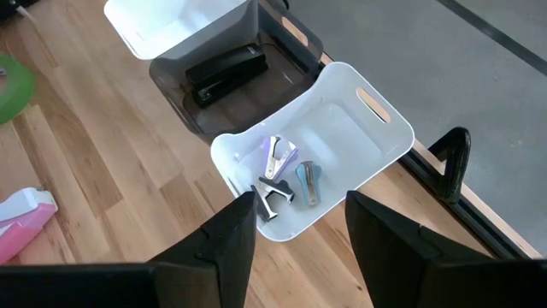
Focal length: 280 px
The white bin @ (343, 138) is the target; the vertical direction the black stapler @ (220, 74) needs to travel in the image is down.
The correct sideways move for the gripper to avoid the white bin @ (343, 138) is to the left.
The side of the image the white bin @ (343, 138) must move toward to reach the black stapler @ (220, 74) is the left.
